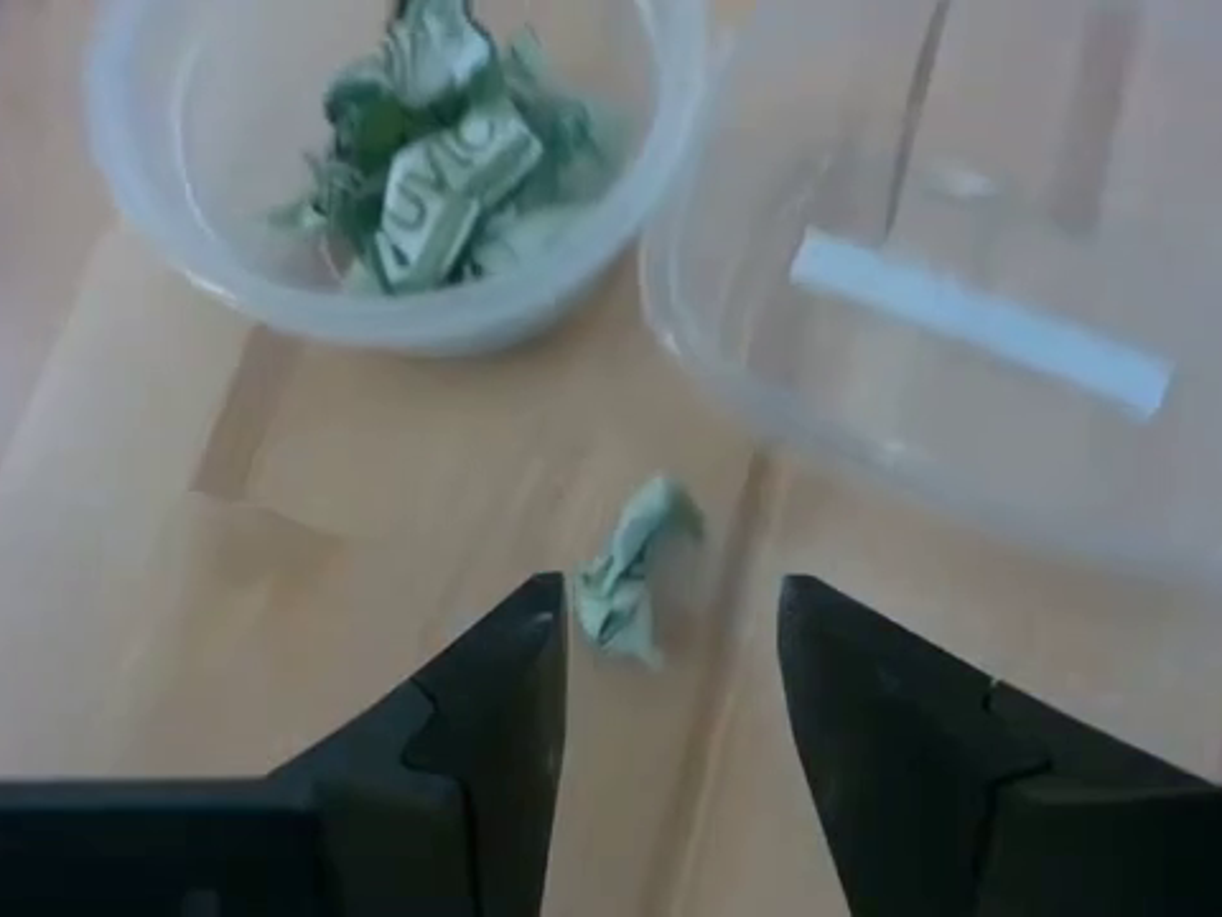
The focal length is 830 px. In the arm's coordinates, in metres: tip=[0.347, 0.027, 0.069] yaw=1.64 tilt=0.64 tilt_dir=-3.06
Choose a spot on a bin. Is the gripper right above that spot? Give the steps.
Bin: at (161, 177)
Going straight down, the gripper lands at: (649, 658)
Gap right in the picture ≈ -0.107 m
Gap up in the picture ≈ 0.100 m
Picture right, in the arm's axes = (cos(yaw), sin(yaw)) = (cos(1.64), sin(1.64)) = (-0.069, 0.998)
Picture up, in the arm's axes = (-sin(yaw), cos(yaw)) = (-0.998, -0.069)
Move = gap right * picture right + gap up * picture up = -0.107 * (-0.069, 0.998) + 0.100 * (-0.998, -0.069) = (-0.092, -0.114) m
Target = tip + move = (0.347, 0.027) + (-0.092, -0.114) = (0.255, -0.087) m
Length of the move = sqrt((-0.092)^2 + (-0.114)^2) = 0.146 m
Lined up (within 0.02 m)? 0.146 >= 0.02, so no
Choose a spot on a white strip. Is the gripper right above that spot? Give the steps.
White strip: at (976, 322)
Going straight down, the gripper lands at: (649, 658)
Gap right in the picture ≈ 0.089 m
Gap up in the picture ≈ 0.087 m
Picture right, in the arm's axes = (cos(yaw), sin(yaw)) = (cos(1.64), sin(1.64)) = (-0.069, 0.998)
Picture up, in the arm's axes = (-sin(yaw), cos(yaw)) = (-0.998, -0.069)
Move = gap right * picture right + gap up * picture up = 0.089 * (-0.069, 0.998) + 0.087 * (-0.998, -0.069) = (-0.093, 0.083) m
Target = tip + move = (0.347, 0.027) + (-0.093, 0.083) = (0.254, 0.110) m
Length of the move = sqrt((-0.093)^2 + 0.083^2) = 0.125 m
Lined up (within 0.02 m)? 0.125 >= 0.02, so no
